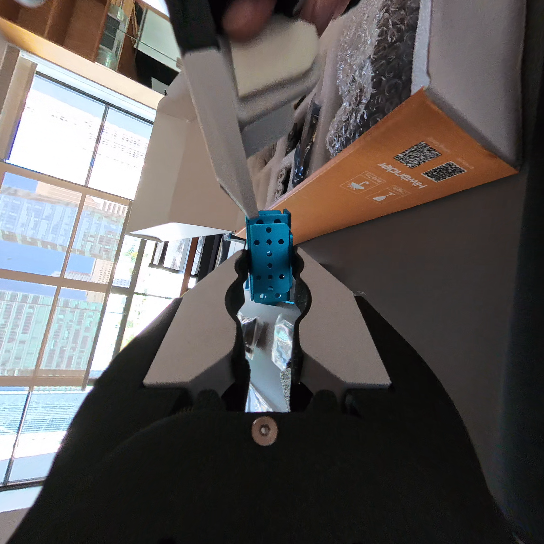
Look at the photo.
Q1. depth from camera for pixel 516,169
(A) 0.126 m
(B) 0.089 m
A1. A

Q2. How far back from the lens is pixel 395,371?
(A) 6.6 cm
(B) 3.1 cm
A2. A

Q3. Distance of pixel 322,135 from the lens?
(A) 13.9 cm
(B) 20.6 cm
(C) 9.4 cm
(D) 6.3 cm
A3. B

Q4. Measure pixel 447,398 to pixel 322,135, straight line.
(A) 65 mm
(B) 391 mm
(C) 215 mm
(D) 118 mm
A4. C

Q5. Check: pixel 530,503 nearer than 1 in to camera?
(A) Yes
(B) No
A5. B

